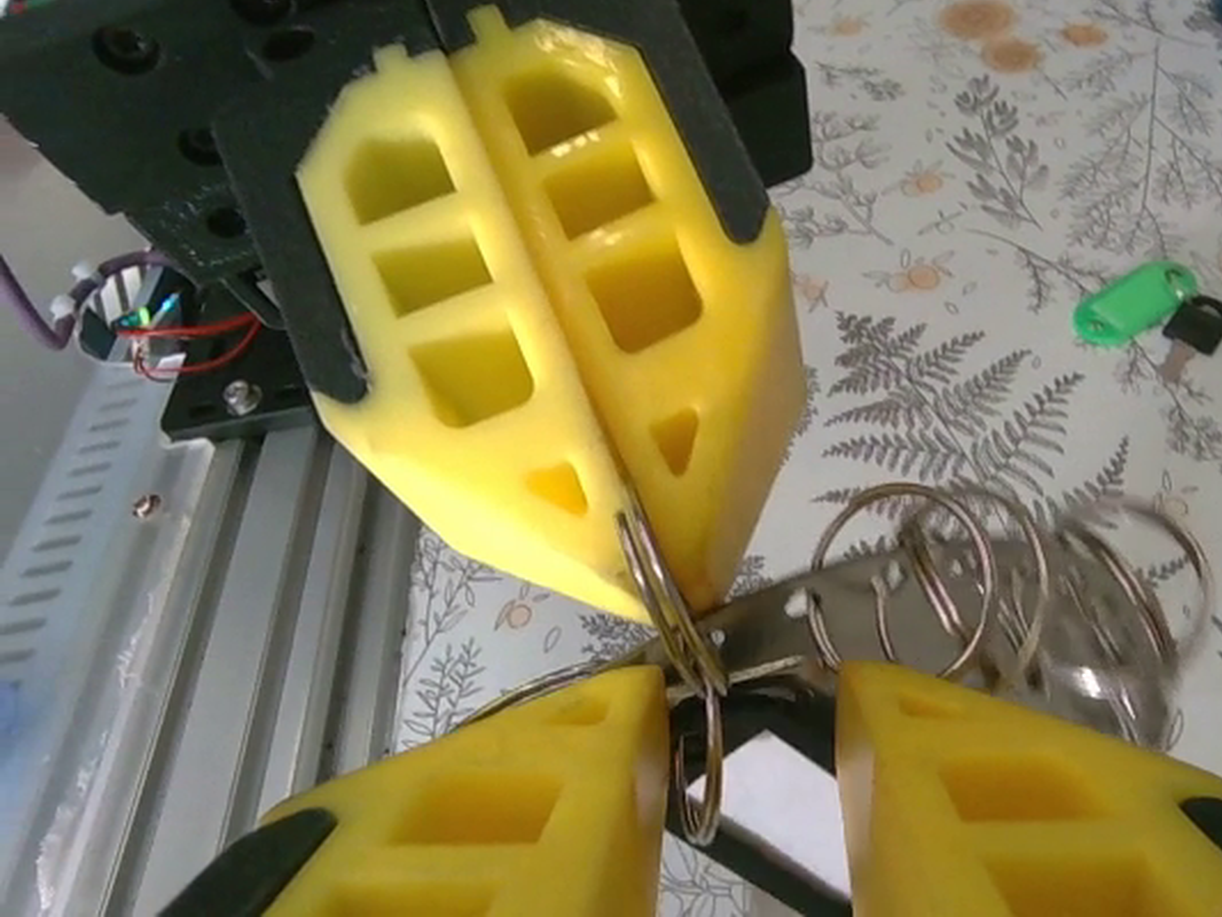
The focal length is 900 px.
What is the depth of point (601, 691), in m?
0.08
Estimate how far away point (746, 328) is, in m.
0.09
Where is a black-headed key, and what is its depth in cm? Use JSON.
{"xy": [1200, 326], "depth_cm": 30.8}
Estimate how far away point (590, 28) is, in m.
0.10
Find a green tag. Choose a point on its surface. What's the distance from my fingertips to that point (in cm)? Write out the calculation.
Where the fingertips would meet: pixel (751, 707), depth ≈ 9.3 cm
Green tag: pixel (1138, 303), depth ≈ 31.6 cm
Forward = object depth − fingertip depth = 31.6 − 9.3 = 22.3 cm
Right of the fingertips ≈ 14.0 cm
Down from the fingertips ≈ -5.8 cm
Distance = √(forward² + right² + down²) = √(22.3² + 14.0² + (-5.8)²) = 27.0 cm
